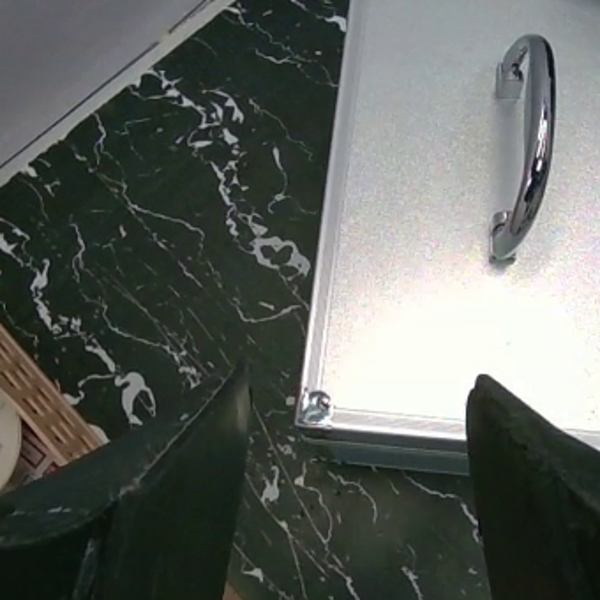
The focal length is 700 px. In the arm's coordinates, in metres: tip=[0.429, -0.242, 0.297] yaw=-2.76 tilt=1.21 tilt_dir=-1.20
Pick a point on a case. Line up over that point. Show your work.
Case: pixel (503, 221)
Spot straight below the gripper: (358, 487)
Offset right in the image: about 0.060 m
Offset up in the image: about 0.093 m
Image right, in the arm's axes = (cos(yaw), sin(yaw)) = (cos(-2.76), sin(-2.76)) = (-0.928, -0.372)
Image up, in the arm's axes = (-sin(yaw), cos(yaw)) = (0.372, -0.928)
Move = offset right * image right + offset up * image up = 0.060 * (-0.928, -0.372) + 0.093 * (0.372, -0.928) = (-0.021, -0.109) m
New position = tip + move = (0.429, -0.242) + (-0.021, -0.109) = (0.408, -0.351) m
Distance to move = sqrt((-0.021)^2 + (-0.109)^2) = 0.111 m
Lined up before moving (within 0.02 m)? 0.111 >= 0.02, so no
